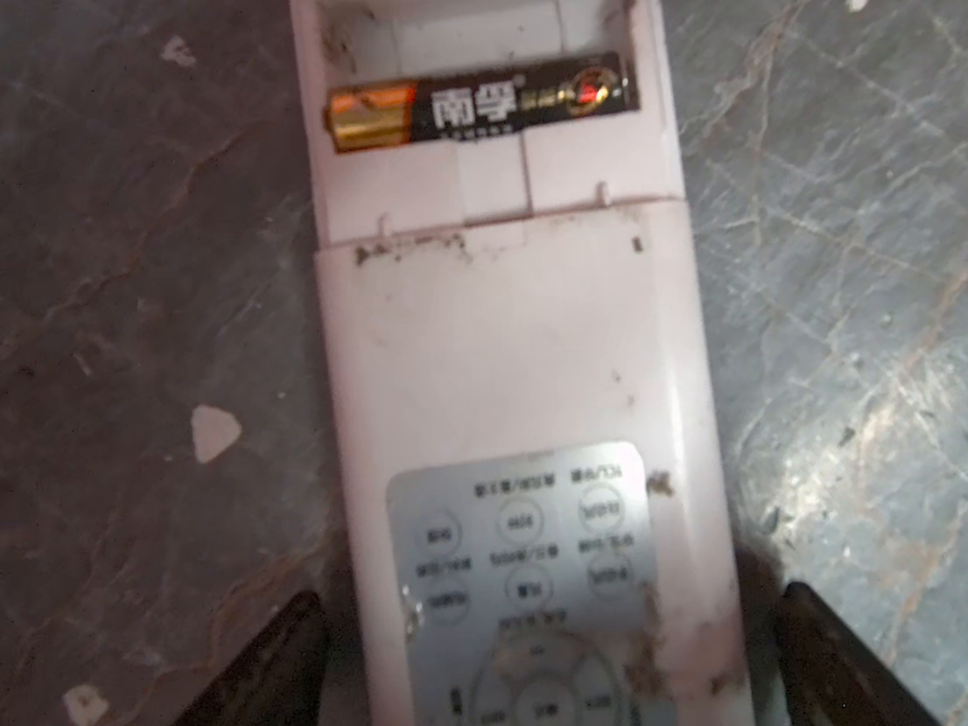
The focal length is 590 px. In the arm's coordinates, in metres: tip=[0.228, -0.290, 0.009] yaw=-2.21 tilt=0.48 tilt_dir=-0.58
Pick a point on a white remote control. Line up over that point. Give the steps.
White remote control: at (507, 261)
Where the gripper would land: (545, 626)
Offset right in the image ≈ -0.005 m
Offset up in the image ≈ 0.054 m
Image right, in the arm's axes = (cos(yaw), sin(yaw)) = (cos(-2.21), sin(-2.21)) = (-0.597, -0.803)
Image up, in the arm's axes = (-sin(yaw), cos(yaw)) = (0.803, -0.597)
Move = offset right * image right + offset up * image up = -0.005 * (-0.597, -0.803) + 0.054 * (0.803, -0.597) = (0.046, -0.028) m
Goal = tip + move = (0.228, -0.290) + (0.046, -0.028) = (0.274, -0.318) m
Distance to move = sqrt(0.046^2 + (-0.028)^2) = 0.054 m
Lined up already (within 0.02 m)? 0.054 >= 0.02, so no
